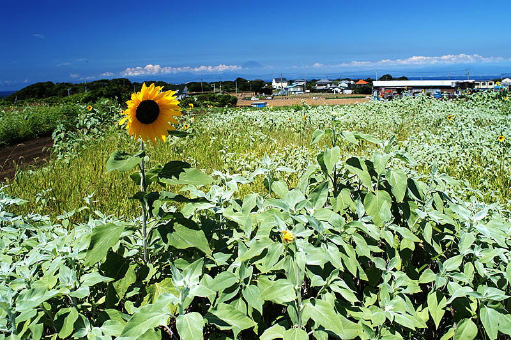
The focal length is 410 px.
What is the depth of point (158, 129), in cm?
120.7
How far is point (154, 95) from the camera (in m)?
1.211
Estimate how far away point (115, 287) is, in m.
1.172
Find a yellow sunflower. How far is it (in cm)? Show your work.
Location: (151, 114)
Opposite edges: (133, 135), (170, 91)
Apparent size = √((170 - 133)² + (135 - 91)²) = 57 px
Real size ≈ 17.0 cm
Depth = focal length · real size / apparent size = 410 · 17.0 / 57 = 122.3 cm
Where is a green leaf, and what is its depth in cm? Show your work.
Location: (183, 174)
Opposite edges: (160, 170), (212, 179)
Apparent size = √((212 - 160)² + (179 - 170)²) = 53 px
Real size ≈ 14.8 cm
Depth = focal length · real size / apparent size = 410 · 14.8 / 53 = 114.5 cm
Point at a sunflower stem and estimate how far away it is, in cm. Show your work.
Location: (144, 204)
Opposite edges: (141, 138), (145, 262)
Apparent size = √((145 - 141)² + (262 - 138)²) = 124 px
Real size ≈ 35.4 cm
Depth = focal length · real size / apparent size = 410 · 35.4 / 124 = 117.0 cm
